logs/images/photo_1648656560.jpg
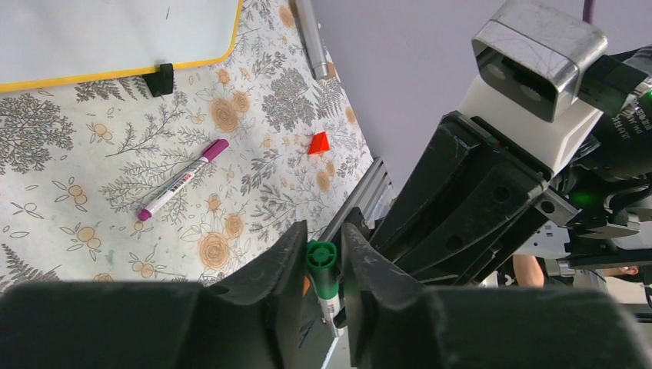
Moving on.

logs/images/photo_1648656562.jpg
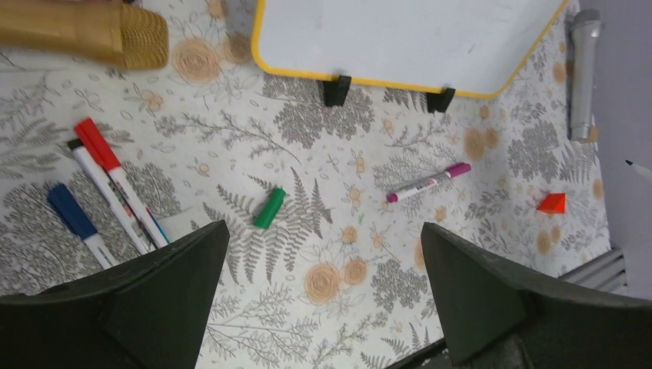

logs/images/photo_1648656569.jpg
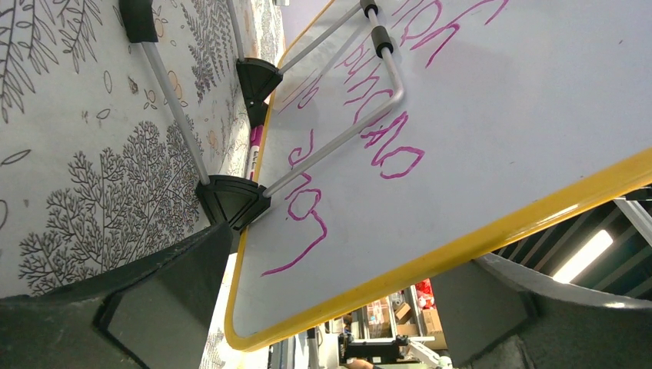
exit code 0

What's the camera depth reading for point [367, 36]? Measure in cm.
about 24.5 centimeters
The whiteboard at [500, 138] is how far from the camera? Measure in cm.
about 11.9 centimeters
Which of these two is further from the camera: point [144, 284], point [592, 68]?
point [592, 68]
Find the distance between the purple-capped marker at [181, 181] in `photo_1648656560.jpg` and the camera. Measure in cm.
about 34.1 centimeters
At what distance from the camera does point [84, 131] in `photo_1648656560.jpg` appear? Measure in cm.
about 28.4 centimeters
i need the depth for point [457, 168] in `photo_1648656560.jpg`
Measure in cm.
about 16.6 centimeters
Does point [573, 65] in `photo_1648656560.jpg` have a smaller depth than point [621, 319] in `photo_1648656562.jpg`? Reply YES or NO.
NO
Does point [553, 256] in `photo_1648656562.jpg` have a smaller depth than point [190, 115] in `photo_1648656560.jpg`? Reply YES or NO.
NO
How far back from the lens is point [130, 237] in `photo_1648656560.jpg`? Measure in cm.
about 29.8 centimeters
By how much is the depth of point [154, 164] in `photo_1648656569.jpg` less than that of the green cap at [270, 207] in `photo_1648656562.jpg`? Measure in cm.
15.6 centimeters
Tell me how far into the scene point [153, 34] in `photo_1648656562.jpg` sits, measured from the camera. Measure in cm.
about 23.2 centimeters
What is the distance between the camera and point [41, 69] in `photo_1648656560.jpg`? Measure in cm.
about 23.9 centimeters
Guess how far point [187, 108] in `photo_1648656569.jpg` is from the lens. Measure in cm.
about 18.4 centimeters
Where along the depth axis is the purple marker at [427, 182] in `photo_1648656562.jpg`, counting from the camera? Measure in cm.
about 40.0 centimeters
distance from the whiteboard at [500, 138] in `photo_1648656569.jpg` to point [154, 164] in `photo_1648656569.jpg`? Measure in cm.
about 14.1 centimeters
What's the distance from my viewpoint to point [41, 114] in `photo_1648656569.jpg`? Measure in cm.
about 8.7 centimeters
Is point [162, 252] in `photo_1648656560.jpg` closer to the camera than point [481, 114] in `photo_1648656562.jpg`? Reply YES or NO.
YES
